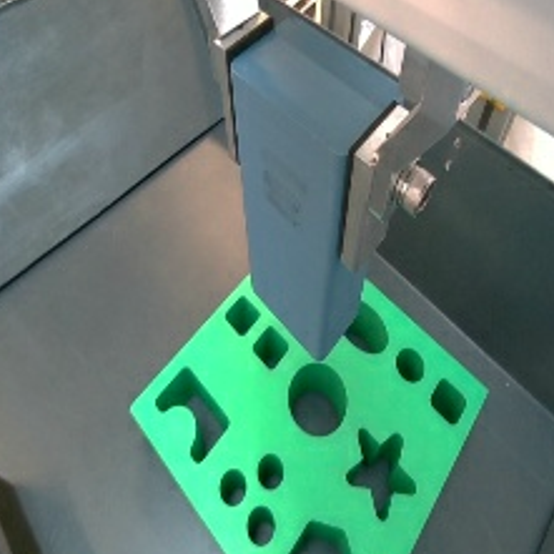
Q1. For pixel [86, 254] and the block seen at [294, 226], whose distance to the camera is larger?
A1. It's pixel [86, 254].

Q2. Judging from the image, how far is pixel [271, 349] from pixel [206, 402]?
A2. They're about 7.6 cm apart.

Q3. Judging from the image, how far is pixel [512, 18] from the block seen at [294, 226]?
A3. Roughly 9.1 cm in a straight line.

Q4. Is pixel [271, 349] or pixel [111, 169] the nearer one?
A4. Pixel [271, 349] is the nearer one.

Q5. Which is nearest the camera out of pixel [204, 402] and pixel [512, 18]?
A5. Pixel [512, 18] is closer to the camera.

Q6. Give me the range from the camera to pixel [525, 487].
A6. 35.7 cm, roughly.

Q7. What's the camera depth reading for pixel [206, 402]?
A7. 38.1 cm.

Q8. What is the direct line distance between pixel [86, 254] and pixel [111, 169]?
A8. My estimate is 9.4 cm.

